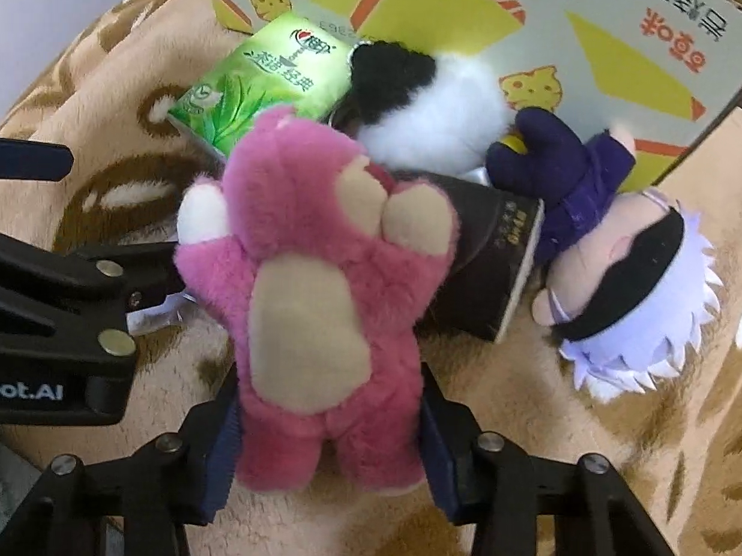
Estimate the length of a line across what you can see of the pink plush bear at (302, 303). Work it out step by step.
Physical size ≈ 6.4 cm
Endpoints: (187, 287), (418, 321)
Size in pixels = √((418 − 187)² + (321 − 287)²) = 233 px
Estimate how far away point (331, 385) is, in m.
0.09
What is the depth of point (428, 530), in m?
0.12
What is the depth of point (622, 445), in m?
0.11
